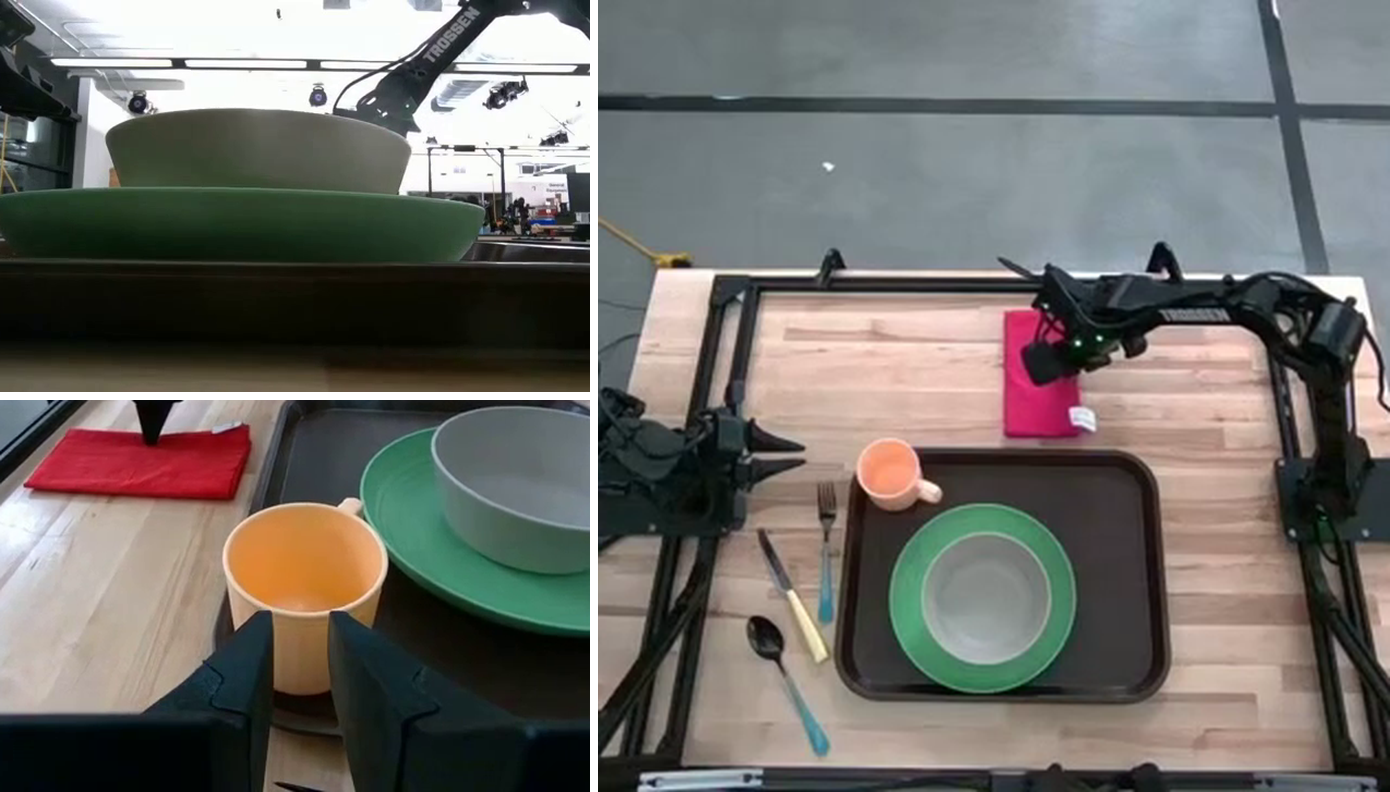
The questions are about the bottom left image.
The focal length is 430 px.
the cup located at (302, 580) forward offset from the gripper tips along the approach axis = 166 millimeters.
